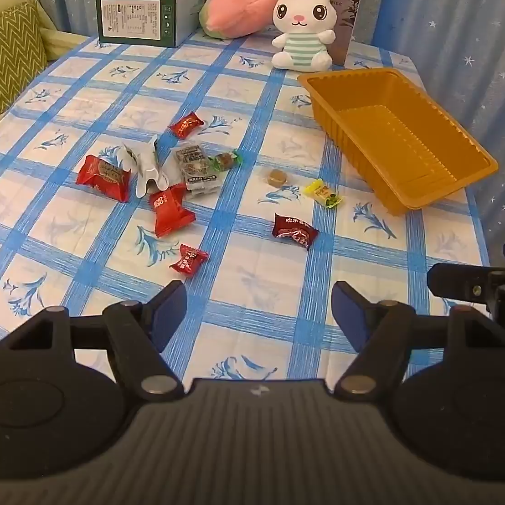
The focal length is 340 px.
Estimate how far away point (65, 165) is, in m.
0.422
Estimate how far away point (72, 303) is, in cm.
30.2
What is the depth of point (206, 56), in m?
0.645
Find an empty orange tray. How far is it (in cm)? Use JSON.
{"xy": [398, 135], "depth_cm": 53.1}
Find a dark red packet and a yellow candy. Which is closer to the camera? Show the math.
Dark red packet: pixel (294, 231), depth ~ 37.2 cm
Yellow candy: pixel (323, 193), depth ~ 41.9 cm
Depths: 37.2 < 41.9
Closer: dark red packet
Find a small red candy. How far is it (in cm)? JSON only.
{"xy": [188, 260], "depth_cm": 33.2}
